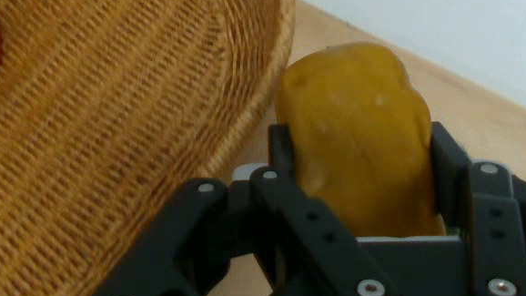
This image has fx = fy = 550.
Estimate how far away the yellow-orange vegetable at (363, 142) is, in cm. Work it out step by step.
Real size ~ 4.3 cm
Edges: (295, 152), (430, 134)
Apparent size = sqrt((430 - 295)**2 + (152 - 134)**2) = 136 px
Distance = focal length * real size / apparent size = 550 * 4.3 / 136 = 17.4 cm
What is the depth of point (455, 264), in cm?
11.0
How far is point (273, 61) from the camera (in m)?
0.270
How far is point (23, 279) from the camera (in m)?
0.309
